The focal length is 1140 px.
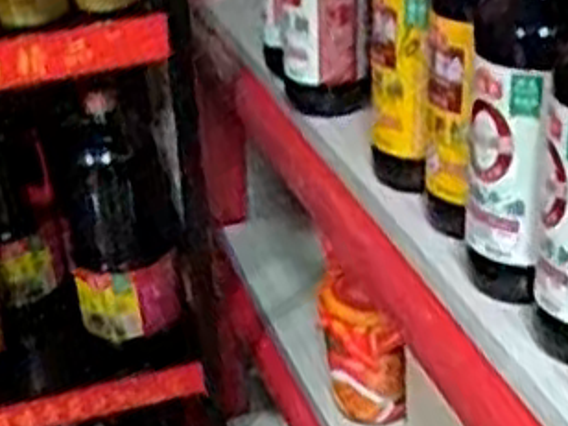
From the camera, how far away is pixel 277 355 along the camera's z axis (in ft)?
4.272

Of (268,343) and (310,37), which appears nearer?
(310,37)

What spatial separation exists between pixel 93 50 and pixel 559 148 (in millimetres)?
515

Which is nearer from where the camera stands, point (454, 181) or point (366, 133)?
point (454, 181)

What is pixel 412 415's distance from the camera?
104.3 centimetres

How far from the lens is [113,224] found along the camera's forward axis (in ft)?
4.087

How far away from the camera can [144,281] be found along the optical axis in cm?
117.9

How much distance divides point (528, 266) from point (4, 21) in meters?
0.594

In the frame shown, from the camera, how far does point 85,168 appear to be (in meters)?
1.168

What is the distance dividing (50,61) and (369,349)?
1.261 ft

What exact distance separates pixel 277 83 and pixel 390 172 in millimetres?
229

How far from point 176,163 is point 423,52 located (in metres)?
0.436

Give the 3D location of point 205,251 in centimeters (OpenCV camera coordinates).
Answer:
(-9.1, 4.5, 131.9)

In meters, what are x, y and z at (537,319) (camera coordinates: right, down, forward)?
(0.151, 0.064, 0.692)

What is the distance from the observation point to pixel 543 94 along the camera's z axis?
0.634 meters

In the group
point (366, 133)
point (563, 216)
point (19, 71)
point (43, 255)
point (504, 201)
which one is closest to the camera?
point (563, 216)

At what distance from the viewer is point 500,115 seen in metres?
0.667

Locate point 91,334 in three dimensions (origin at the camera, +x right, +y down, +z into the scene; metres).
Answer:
(-0.208, 0.132, 1.226)

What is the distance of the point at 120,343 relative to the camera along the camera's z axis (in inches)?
48.44

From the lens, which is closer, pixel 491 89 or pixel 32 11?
pixel 491 89

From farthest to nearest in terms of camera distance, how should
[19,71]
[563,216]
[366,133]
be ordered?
[19,71], [366,133], [563,216]

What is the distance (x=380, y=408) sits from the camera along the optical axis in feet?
3.499

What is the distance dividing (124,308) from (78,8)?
31.7cm
